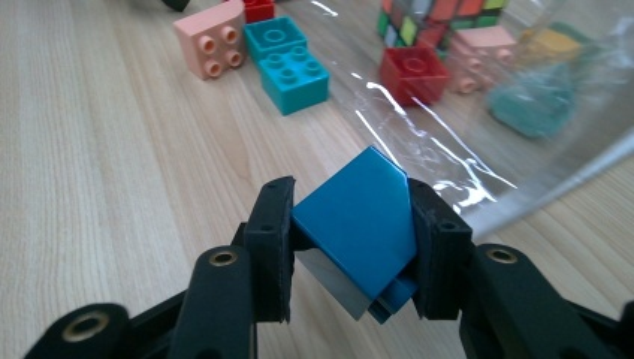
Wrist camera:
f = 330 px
Would you say the blue building block at (x=293, y=75) is wider than 2.2 centimeters? Yes or no? Yes
what depth is the pink brick at (x=208, y=30) at 18.9 centimeters
